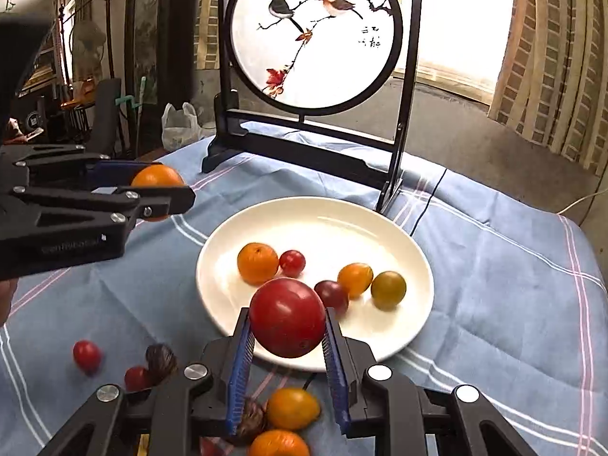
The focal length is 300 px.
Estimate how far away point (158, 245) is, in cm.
36.9
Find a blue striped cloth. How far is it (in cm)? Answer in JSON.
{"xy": [503, 289], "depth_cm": 31.6}
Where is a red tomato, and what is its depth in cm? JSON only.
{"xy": [288, 317], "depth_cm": 10.5}
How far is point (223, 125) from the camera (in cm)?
54.7
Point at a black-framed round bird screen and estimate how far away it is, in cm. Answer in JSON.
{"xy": [316, 59], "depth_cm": 39.4}
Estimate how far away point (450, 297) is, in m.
0.31
